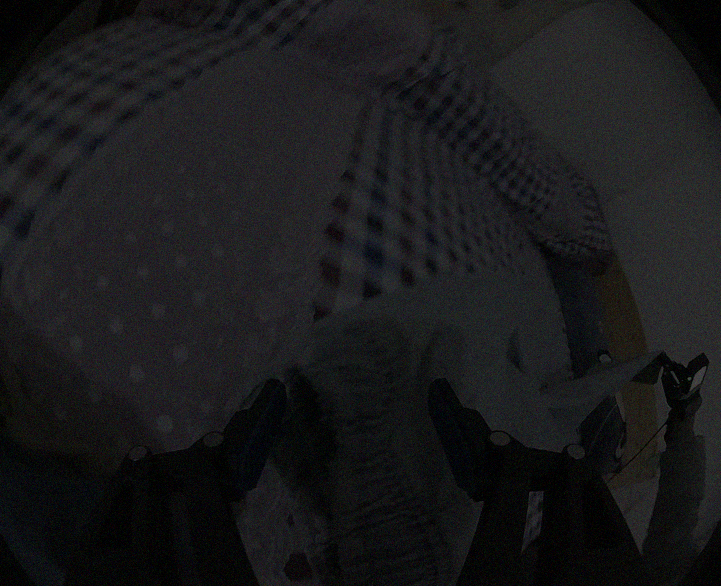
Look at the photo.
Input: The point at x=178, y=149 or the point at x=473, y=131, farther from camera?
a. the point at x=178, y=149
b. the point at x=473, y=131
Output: b.
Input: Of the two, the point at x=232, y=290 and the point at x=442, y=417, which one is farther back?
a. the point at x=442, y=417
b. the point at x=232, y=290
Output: b.
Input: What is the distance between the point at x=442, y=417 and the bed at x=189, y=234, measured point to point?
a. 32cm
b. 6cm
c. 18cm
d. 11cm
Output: c.
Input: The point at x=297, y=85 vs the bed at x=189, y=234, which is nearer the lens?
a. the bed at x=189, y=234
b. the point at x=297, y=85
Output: a.
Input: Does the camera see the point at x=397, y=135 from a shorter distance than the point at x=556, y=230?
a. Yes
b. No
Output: a.
